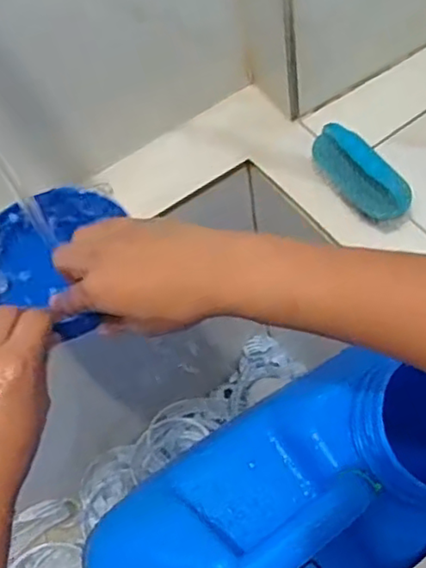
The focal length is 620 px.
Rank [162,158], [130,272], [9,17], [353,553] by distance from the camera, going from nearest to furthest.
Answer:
[130,272] < [353,553] < [9,17] < [162,158]

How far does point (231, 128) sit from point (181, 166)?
66 mm

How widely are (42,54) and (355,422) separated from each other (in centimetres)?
40.2

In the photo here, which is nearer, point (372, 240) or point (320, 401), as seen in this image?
point (320, 401)

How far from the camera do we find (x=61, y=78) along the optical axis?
23.43 inches

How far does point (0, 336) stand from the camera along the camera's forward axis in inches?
15.28

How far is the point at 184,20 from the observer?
2.068 ft

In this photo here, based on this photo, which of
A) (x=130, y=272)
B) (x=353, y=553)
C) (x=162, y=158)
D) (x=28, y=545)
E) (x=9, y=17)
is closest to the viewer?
(x=130, y=272)

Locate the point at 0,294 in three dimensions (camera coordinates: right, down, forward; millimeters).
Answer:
(-149, 11, 471)

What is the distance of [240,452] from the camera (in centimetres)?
46.5

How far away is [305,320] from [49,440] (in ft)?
2.129

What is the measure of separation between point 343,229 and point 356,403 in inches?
8.05

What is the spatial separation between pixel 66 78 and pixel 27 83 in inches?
1.36

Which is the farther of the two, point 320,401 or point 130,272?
point 320,401

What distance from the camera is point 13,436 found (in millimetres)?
364

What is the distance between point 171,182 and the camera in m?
0.675

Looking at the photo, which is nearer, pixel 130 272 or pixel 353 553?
pixel 130 272

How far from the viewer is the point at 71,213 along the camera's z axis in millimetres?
498

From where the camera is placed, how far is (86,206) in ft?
1.625

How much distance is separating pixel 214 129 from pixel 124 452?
47.3 cm

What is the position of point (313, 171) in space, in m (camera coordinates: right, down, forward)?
(0.104, -0.109, 0.630)

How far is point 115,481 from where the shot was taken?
0.882 metres

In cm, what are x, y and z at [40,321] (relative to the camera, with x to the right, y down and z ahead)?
(-10.3, 2.6, 39.8)
